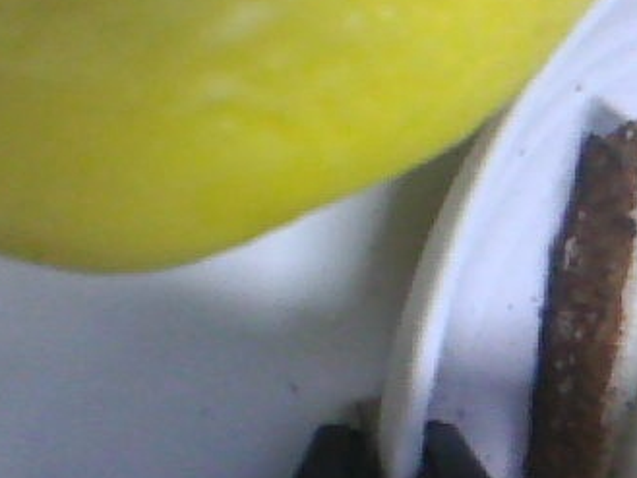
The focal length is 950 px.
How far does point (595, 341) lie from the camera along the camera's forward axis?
14.4 centimetres

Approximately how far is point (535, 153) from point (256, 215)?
3.53 inches

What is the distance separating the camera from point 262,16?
0.066m

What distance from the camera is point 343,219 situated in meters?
0.139

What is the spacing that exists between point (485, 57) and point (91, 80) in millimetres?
30

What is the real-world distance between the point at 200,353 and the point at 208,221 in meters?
0.052

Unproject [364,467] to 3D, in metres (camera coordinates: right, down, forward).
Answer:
(0.006, 0.027, 0.112)

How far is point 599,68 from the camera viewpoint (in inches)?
6.38

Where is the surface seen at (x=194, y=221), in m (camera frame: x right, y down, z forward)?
(-0.010, -0.001, 0.075)

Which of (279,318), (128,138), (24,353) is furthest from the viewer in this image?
(279,318)

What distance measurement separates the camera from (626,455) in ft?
0.459

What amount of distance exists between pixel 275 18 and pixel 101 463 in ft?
0.226

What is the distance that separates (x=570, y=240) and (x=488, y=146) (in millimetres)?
36

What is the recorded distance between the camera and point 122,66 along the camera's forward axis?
6.7 centimetres

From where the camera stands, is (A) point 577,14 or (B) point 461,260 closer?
(A) point 577,14

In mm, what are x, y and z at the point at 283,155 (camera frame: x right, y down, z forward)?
(-3, -6, 71)

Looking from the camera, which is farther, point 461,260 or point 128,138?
point 461,260

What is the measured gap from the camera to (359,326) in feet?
0.458

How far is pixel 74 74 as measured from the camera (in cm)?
6.7

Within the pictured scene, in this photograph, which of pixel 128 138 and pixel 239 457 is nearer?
pixel 128 138

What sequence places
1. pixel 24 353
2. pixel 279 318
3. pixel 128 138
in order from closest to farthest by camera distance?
1. pixel 128 138
2. pixel 24 353
3. pixel 279 318

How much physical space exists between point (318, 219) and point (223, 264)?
1.7 centimetres

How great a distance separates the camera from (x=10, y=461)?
0.110m
